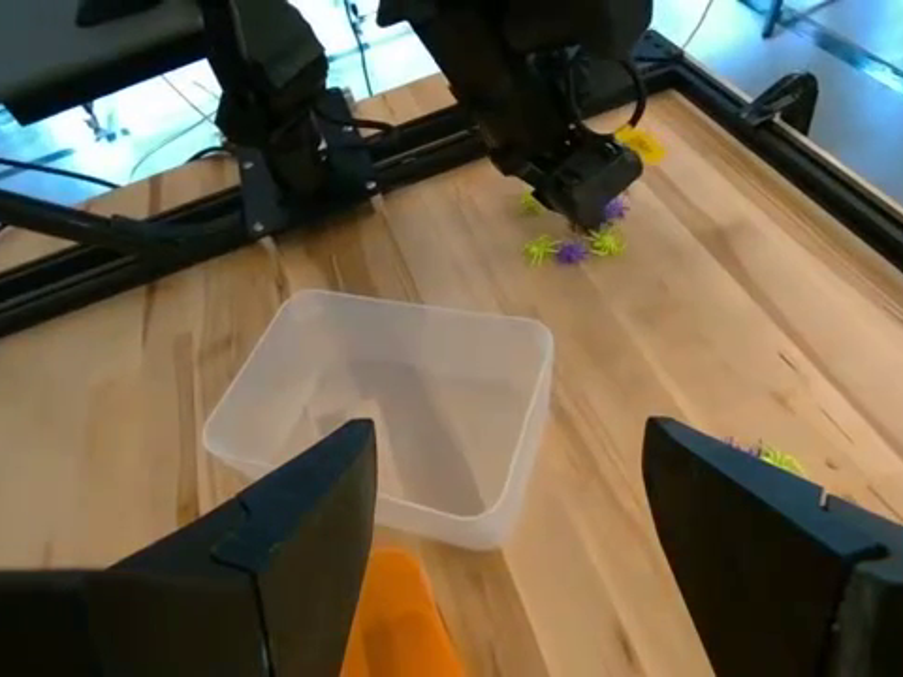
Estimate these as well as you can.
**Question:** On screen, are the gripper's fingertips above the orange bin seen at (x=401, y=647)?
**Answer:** yes

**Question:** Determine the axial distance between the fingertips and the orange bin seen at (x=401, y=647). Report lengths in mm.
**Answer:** approx. 148 mm

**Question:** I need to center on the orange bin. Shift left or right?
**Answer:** left

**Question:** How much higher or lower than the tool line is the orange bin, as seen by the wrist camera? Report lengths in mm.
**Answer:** 211 mm down

